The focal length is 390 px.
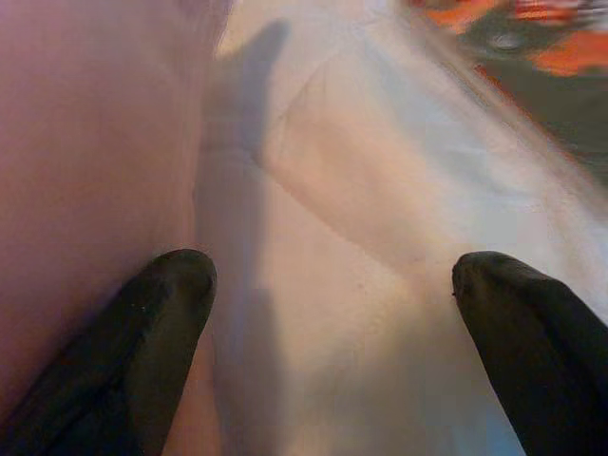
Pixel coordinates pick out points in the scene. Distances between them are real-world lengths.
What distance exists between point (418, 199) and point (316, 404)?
0.076 metres

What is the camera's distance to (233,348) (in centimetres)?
13.4

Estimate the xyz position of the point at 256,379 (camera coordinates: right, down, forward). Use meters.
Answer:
(-0.017, 0.049, 0.127)

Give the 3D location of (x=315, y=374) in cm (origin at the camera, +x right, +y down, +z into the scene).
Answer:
(0.2, 4.6, 12.3)

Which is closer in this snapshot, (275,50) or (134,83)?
(134,83)

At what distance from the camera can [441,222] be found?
0.429 feet

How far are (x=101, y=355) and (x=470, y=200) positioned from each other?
0.115 m

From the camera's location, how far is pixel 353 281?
13.3 cm

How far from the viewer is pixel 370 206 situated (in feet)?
0.477

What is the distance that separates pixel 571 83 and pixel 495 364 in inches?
4.02

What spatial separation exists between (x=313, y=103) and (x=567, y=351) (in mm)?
151

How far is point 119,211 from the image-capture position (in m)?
0.088

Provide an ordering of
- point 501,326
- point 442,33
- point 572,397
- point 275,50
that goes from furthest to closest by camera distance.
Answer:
point 275,50 → point 442,33 → point 501,326 → point 572,397

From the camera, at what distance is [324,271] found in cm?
14.0

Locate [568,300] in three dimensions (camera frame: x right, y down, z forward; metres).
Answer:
(0.046, 0.013, 0.069)

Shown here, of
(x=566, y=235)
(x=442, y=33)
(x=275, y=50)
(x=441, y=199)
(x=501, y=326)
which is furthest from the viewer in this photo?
(x=275, y=50)

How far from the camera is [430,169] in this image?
14.2cm

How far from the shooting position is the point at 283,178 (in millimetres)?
170

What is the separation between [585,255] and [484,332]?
0.047 m

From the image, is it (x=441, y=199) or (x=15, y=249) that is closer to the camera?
(x=15, y=249)

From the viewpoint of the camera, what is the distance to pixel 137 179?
0.096 meters

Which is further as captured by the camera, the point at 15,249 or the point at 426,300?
the point at 426,300
